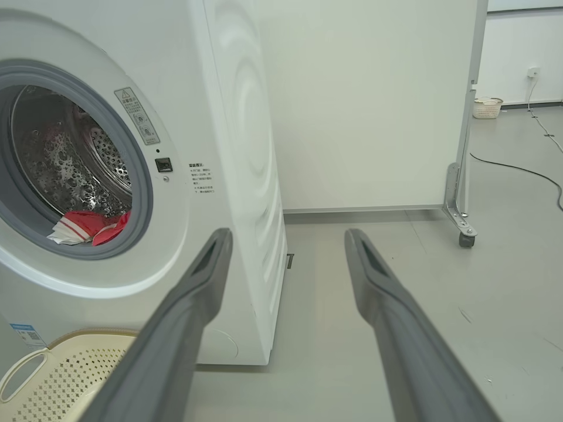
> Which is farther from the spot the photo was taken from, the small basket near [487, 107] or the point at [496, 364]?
The small basket near [487, 107] is deeper.
